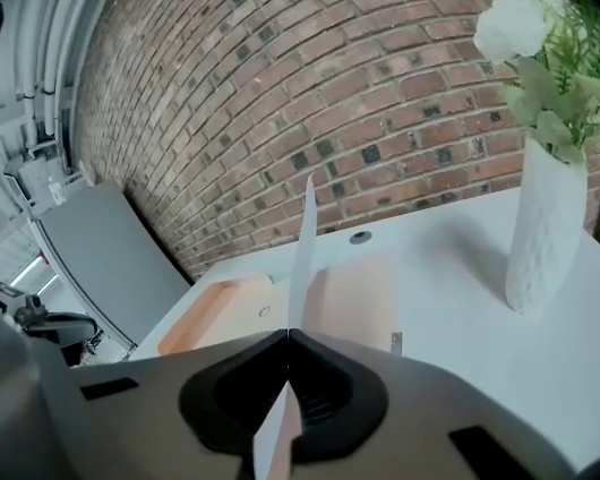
### Tell me if the spot at (382, 332) is beyond 27 cm from the camera.
No

### Tell me if the spot at (207, 262) is beyond 170 cm from the camera.
No

### Tell me if the round grommet at (360, 236) is beyond 80 cm from the camera.
No

